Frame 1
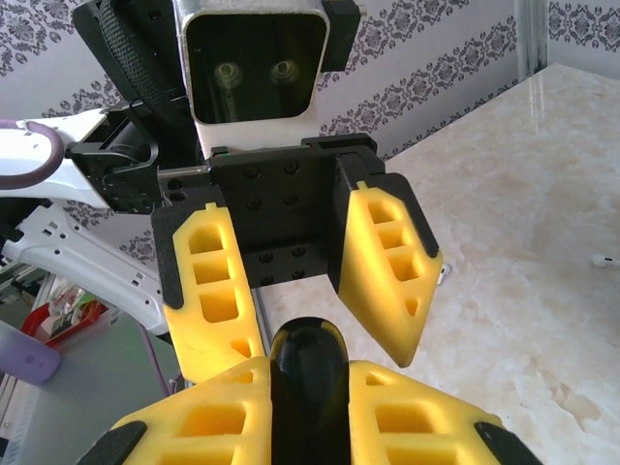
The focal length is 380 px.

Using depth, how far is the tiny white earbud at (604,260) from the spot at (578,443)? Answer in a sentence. distance from the tiny white earbud at (604,260) to the spot at (578,443) is roughly 21.2 cm
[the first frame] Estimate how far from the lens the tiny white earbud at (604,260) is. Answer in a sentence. Seen from the camera, the tiny white earbud at (604,260) lies at a depth of 44.2 cm.
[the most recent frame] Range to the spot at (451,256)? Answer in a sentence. The estimated depth of the spot at (451,256) from the camera is 54.5 cm.
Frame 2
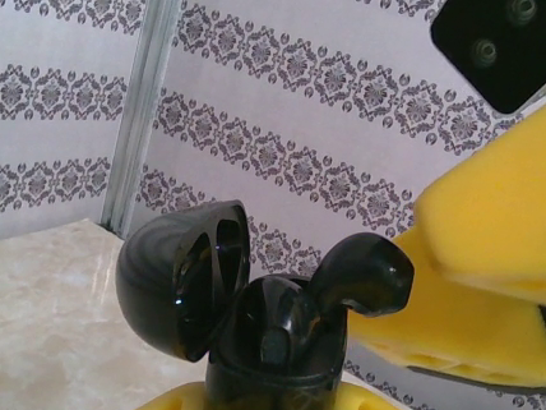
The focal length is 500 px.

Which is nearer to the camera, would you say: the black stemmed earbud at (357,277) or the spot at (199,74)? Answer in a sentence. In this photo, of the black stemmed earbud at (357,277) and the spot at (199,74), the one closer to the camera is the black stemmed earbud at (357,277).
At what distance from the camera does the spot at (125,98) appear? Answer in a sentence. In camera coordinates, the spot at (125,98) has a depth of 81.5 cm.
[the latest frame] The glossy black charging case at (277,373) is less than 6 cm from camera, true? No.
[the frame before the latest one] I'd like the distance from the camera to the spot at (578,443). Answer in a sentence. Judging by eye, the spot at (578,443) is 34.8 cm from the camera.
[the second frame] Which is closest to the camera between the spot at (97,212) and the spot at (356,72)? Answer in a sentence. Weighing the spot at (97,212) against the spot at (356,72) for camera distance, the nearer is the spot at (356,72).
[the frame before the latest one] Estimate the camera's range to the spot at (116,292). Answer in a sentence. Judging by eye, the spot at (116,292) is 44.0 cm from the camera.
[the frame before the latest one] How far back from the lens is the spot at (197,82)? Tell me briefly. The depth of the spot at (197,82) is 11.4 cm.
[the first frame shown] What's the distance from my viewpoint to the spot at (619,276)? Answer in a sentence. The camera sees the spot at (619,276) at a depth of 42.9 cm.
